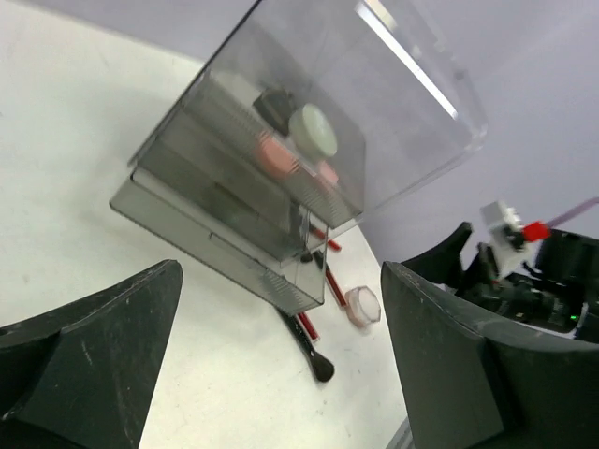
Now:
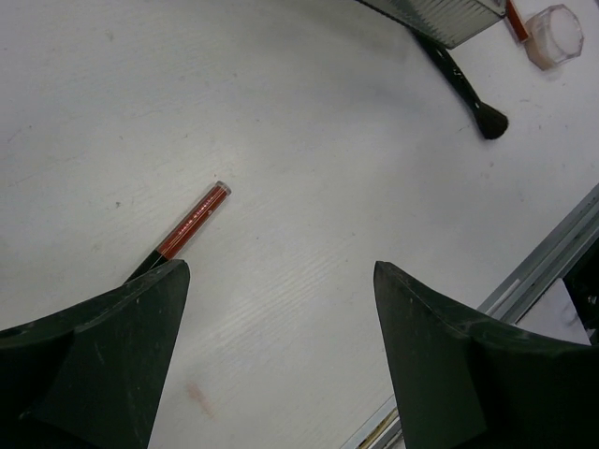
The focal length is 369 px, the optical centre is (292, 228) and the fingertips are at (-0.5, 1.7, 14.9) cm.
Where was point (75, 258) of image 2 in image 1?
out of view
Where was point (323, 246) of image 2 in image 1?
out of view
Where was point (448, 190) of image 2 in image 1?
[290, 427]
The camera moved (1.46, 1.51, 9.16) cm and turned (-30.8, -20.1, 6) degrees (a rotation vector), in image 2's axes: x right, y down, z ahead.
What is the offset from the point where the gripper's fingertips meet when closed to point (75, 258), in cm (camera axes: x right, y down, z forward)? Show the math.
Same point in image 1: out of view, so can't triangulate
Depth by eye ≈ 22.9 cm
Right of the camera = (x - centre x) · depth / focal length = (75 - 292) · 22.9 / 369 = -13.5 cm
Down from the camera = (y - centre y) · depth / focal length = (258 - 228) · 22.9 / 369 = 1.9 cm
Offset = (right, down, depth) - fingertips = (-13.5, 1.9, 22.9) - (-0.5, 1.7, 14.9) = (-13.0, 0.2, 8.0) cm
Between the fingers? no
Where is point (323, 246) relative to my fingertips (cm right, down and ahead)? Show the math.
Same point in image 1: out of view, so can't triangulate
Depth by eye ≈ 29.8 cm
Right of the camera = (x - centre x) · depth / focal length = (323 - 292) · 29.8 / 369 = 2.5 cm
Down from the camera = (y - centre y) · depth / focal length = (246 - 228) · 29.8 / 369 = 1.5 cm
Offset = (right, down, depth) - fingertips = (2.5, 1.5, 29.8) - (-0.5, 1.7, 14.9) = (3.0, -0.2, 14.9) cm
Between the fingers? no
